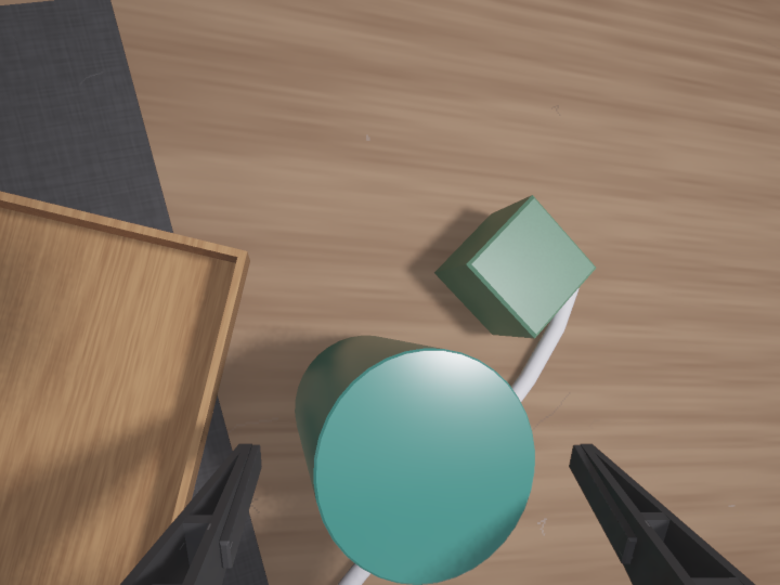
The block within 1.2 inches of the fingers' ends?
No.

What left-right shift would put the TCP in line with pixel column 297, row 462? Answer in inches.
My estimate is 1.5 inches to the left.

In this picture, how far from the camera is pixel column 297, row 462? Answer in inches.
I'd estimate 6.9 inches.

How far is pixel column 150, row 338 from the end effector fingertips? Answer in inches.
3.9 inches in a straight line.

